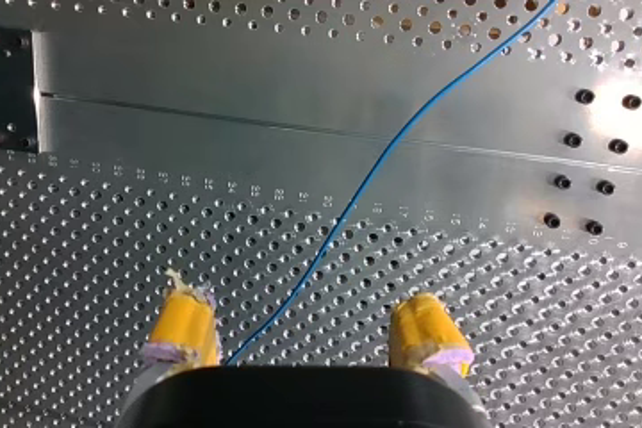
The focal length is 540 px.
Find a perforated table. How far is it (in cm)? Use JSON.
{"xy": [138, 232], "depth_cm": 46.8}
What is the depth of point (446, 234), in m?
0.42
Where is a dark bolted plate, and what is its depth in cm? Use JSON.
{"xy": [11, 88], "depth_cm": 44.4}
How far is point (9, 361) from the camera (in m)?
0.54
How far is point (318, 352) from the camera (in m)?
0.47
